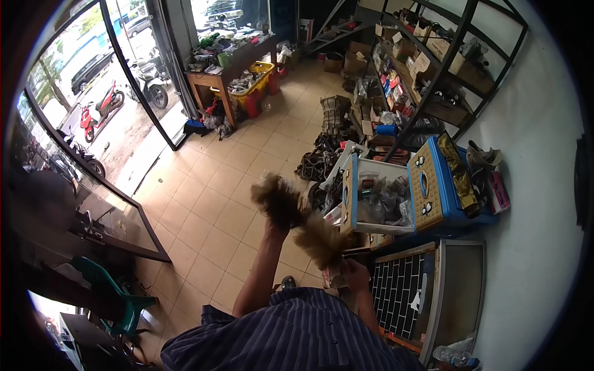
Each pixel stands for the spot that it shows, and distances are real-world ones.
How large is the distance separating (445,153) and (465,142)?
0.535 metres

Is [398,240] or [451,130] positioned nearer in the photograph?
[398,240]

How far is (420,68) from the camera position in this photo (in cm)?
95.8

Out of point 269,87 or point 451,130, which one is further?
point 269,87

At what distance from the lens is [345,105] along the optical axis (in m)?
2.083

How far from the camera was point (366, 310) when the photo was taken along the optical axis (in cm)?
43.1

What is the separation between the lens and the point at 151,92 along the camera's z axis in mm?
2846

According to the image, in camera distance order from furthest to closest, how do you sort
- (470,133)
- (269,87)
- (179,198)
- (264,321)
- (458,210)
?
(269,87), (179,198), (470,133), (458,210), (264,321)

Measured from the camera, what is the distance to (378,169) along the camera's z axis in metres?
1.030

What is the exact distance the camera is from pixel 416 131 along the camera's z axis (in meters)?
1.192

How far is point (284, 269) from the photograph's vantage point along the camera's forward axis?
141.6cm

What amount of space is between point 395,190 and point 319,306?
84.4 cm

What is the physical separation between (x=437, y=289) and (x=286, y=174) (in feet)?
5.299

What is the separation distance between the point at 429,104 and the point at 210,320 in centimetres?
128.9

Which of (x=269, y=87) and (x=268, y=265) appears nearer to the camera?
(x=268, y=265)

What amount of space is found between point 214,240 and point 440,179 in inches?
70.02

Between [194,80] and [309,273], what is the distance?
2.318m

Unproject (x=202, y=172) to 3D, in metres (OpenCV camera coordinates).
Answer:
(-1.116, -0.112, 1.955)

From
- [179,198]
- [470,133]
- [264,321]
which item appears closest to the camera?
[264,321]

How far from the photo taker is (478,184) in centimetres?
55.9

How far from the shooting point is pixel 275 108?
2.660 meters

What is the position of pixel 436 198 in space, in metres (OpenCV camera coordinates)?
(0.564, 0.066, 0.646)

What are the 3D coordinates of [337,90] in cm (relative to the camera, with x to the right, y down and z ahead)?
(58.0, -144.3, 270.0)
